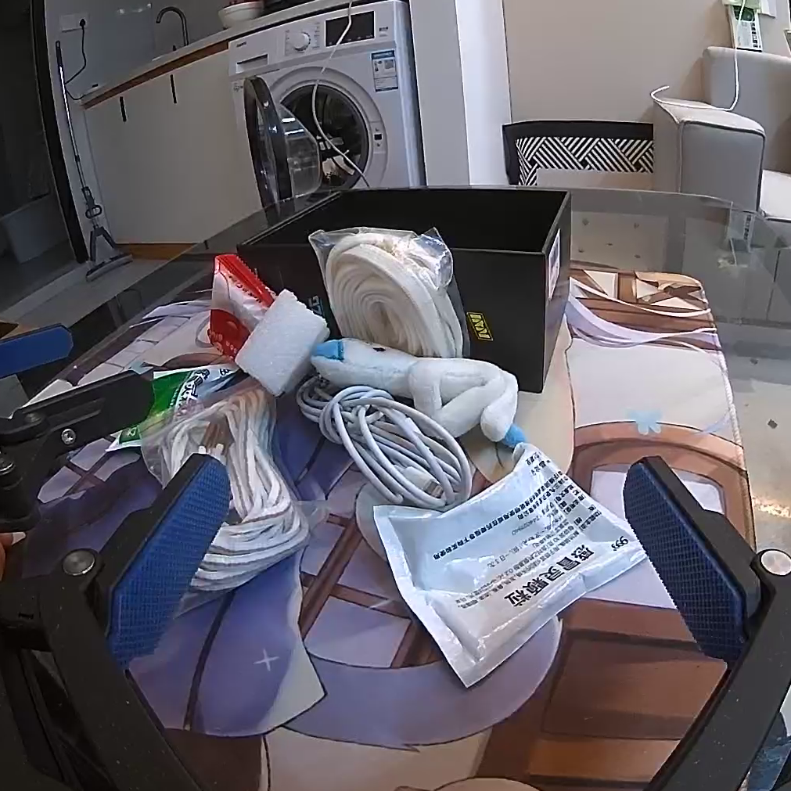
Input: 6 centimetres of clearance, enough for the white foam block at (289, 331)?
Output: yep
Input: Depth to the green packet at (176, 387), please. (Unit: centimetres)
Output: 24.4 centimetres
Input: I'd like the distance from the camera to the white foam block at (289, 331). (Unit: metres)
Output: 0.184 metres
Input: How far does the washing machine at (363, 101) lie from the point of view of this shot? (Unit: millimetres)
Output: 1192 millimetres
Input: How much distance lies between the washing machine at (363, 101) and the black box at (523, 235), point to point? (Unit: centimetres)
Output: 106.4 centimetres
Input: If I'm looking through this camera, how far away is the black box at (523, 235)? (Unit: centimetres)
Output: 31.4 centimetres
